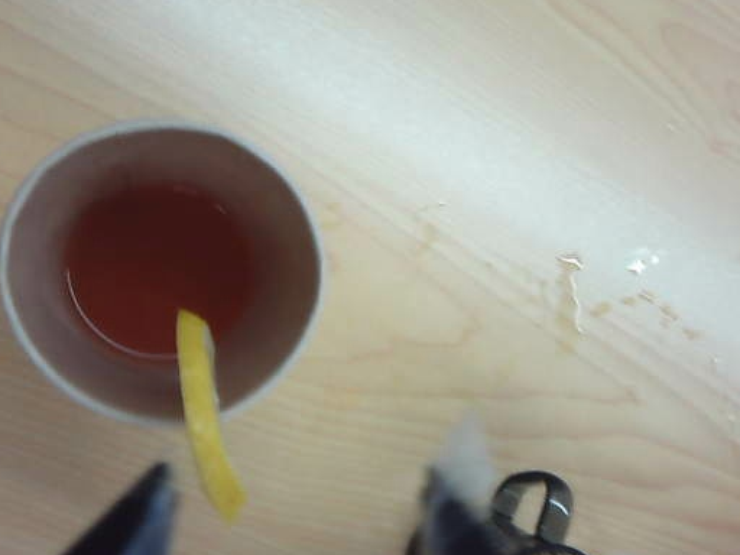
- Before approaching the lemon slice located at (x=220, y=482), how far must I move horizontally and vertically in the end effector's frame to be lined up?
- 2.1 centimeters to the left / 3.7 centimeters down
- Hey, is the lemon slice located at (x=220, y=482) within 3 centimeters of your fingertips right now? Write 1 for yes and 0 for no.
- 0
